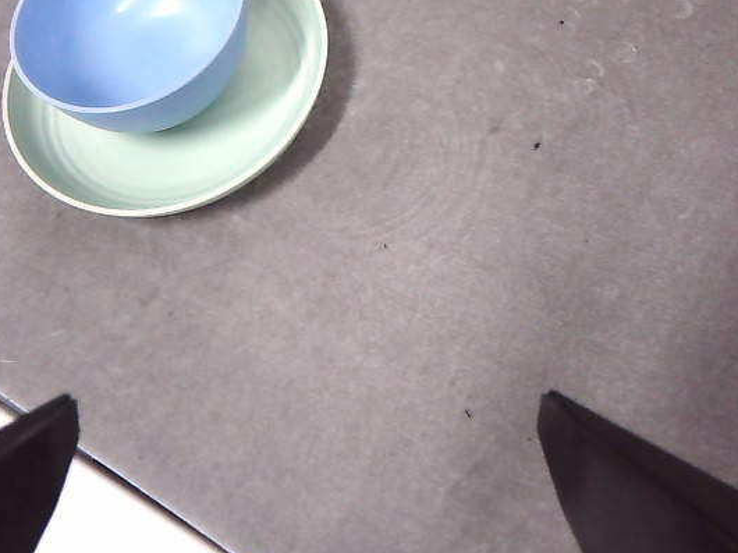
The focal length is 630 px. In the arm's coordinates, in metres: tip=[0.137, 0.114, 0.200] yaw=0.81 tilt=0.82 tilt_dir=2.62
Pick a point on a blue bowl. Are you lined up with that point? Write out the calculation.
Blue bowl: pixel (127, 34)
Where the gripper would land if lowered straight down: (401, 489)
Gap right in the image ≈ -0.159 m
Gap up in the image ≈ 0.274 m
Image right, in the arm's axes = (cos(yaw), sin(yaw)) = (cos(0.81), sin(0.81)) = (0.689, 0.724)
Image up, in the arm's axes = (-sin(yaw), cos(yaw)) = (-0.724, 0.689)
Move = gap right × image right + gap up × image up = -0.159 × (0.689, 0.724) + 0.274 × (-0.724, 0.689) = (-0.308, 0.074) m
New position = tip + move = (0.137, 0.114) + (-0.308, 0.074) = (-0.171, 0.188) m
Length of the move = √((-0.308)² + 0.074²) = 0.317 m
Lined up (within 0.02 m)? 0.317 ≥ 0.02, so no
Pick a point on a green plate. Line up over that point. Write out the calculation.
Green plate: pixel (180, 167)
Where the gripper would land if lowered straight down: (401, 489)
Gap right in the image ≈ -0.119 m
Gap up in the image ≈ 0.177 m
Image right, in the arm's axes = (cos(yaw), sin(yaw)) = (cos(0.81), sin(0.81)) = (0.689, 0.724)
Image up, in the arm's axes = (-sin(yaw), cos(yaw)) = (-0.724, 0.689)
Move = gap right × image right + gap up × image up = -0.119 × (0.689, 0.724) + 0.177 × (-0.724, 0.689) = (-0.210, 0.036) m
New position = tip + move = (0.137, 0.114) + (-0.210, 0.036) = (-0.073, 0.150) m
Length of the move = √((-0.210)² + 0.036²) = 0.213 m
Lined up before the move (within 0.02 m)? 0.213 ≥ 0.02, so no
